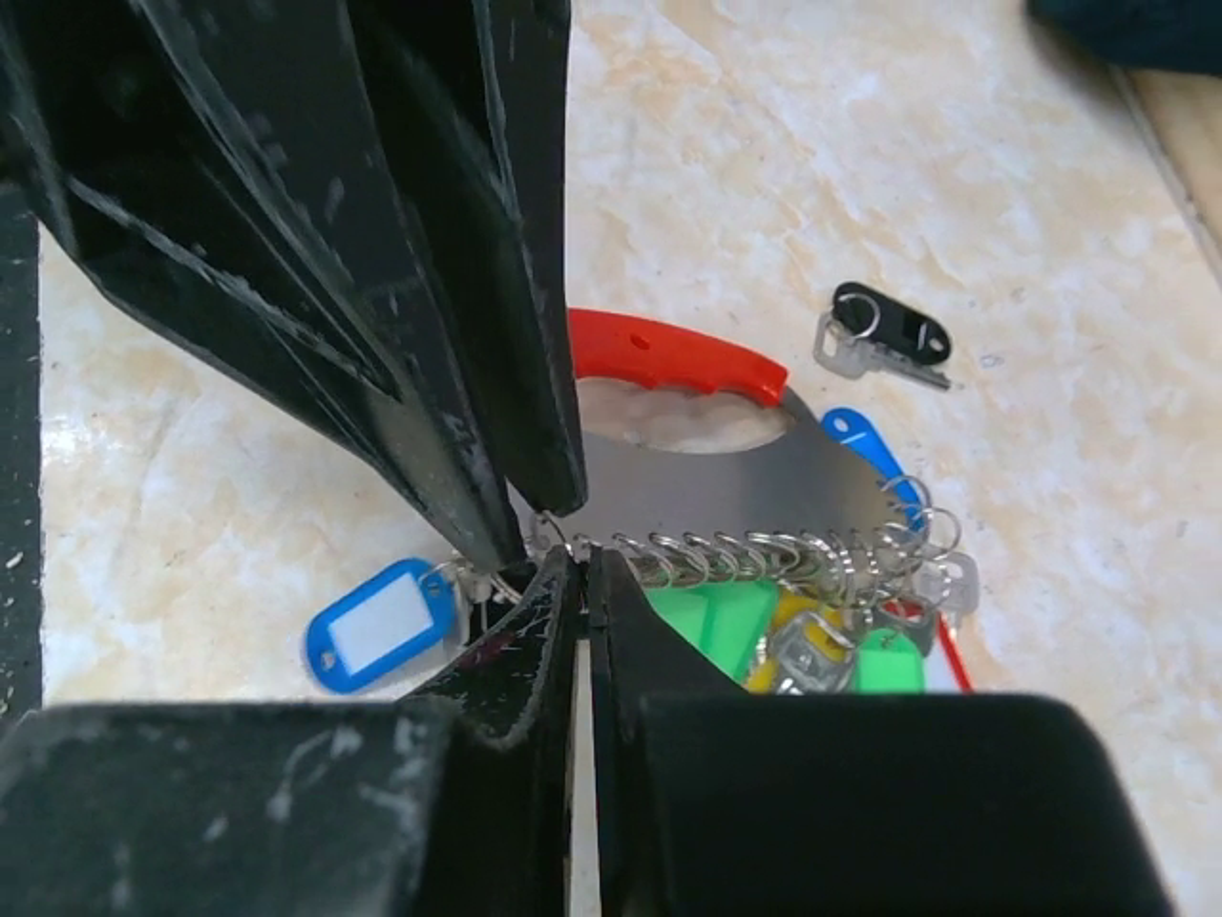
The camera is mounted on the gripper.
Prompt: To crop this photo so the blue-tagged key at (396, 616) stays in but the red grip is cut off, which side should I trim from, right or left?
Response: Right

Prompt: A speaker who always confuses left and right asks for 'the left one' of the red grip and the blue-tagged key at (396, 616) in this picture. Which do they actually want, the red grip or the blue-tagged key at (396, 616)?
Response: The red grip

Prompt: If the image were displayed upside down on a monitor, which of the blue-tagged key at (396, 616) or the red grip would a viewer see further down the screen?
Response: The red grip

